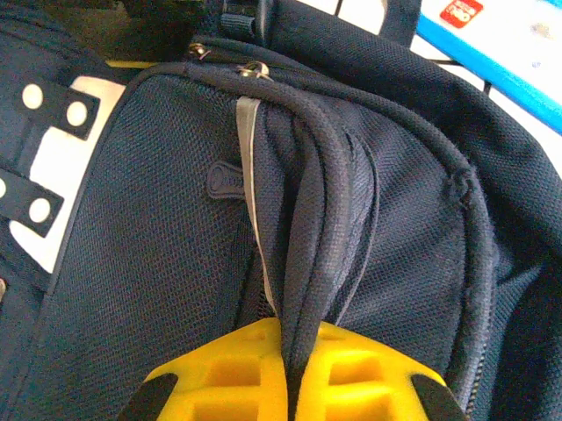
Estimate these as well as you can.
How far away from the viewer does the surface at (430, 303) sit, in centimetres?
Approximately 12.0 centimetres
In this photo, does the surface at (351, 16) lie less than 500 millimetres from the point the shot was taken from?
Yes
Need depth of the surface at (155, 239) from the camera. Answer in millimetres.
Approximately 156 millimetres
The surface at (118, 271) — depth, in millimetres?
Approximately 166 millimetres
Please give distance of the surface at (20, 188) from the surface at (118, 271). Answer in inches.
Approximately 4.8 inches
